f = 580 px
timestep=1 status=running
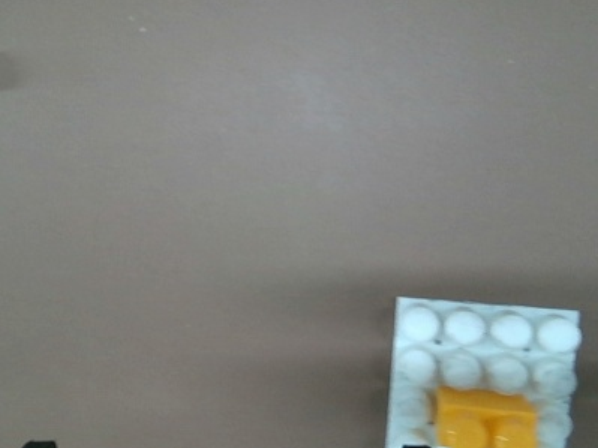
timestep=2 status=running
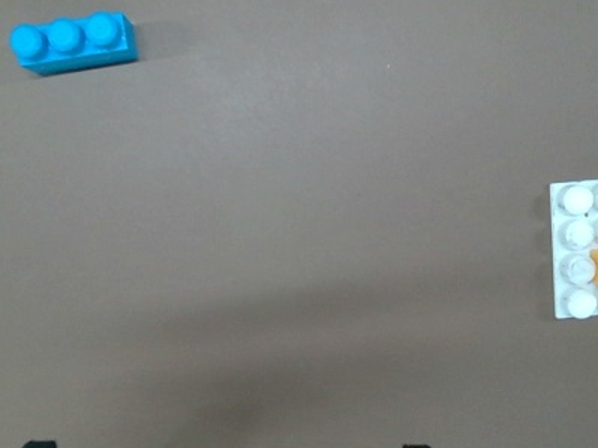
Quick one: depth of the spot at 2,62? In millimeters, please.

518 millimeters.

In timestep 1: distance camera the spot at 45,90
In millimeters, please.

469 millimeters.

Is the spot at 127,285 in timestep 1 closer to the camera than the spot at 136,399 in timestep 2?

Yep.

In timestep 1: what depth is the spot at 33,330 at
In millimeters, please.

486 millimeters.

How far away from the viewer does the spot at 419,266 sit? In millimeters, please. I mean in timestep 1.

440 millimeters.

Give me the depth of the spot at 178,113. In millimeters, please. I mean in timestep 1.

456 millimeters.

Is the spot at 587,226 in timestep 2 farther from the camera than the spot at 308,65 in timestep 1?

Yep.

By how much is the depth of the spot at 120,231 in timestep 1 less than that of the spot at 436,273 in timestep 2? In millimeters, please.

83 millimeters.

